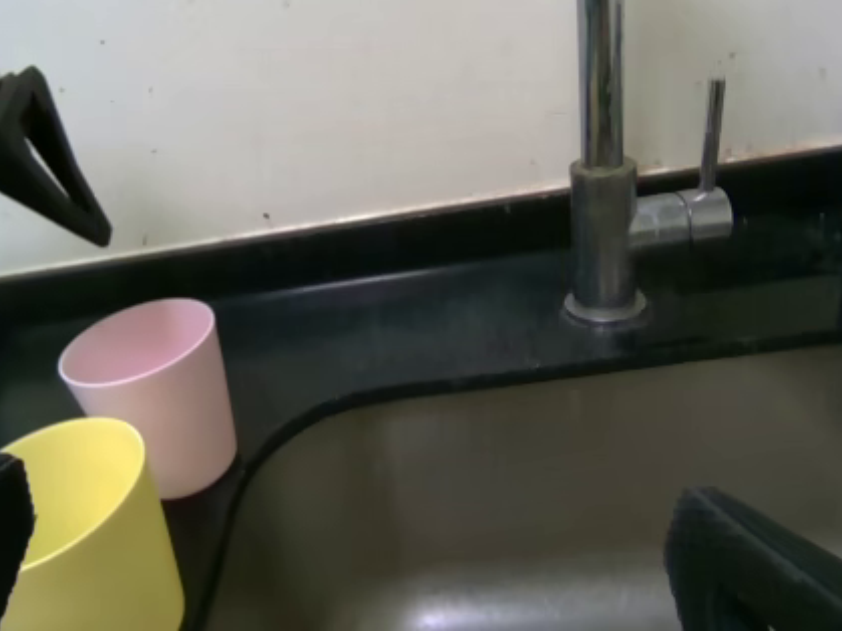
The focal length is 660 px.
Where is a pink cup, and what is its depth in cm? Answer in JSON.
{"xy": [157, 386], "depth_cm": 30.7}
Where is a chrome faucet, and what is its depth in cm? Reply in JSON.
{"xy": [621, 226], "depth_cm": 39.2}
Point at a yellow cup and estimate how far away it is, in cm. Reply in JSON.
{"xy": [99, 581], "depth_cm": 22.3}
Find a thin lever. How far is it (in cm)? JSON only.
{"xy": [710, 131], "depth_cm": 37.8}
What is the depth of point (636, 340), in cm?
39.2
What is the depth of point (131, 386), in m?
0.302
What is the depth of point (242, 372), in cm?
44.4
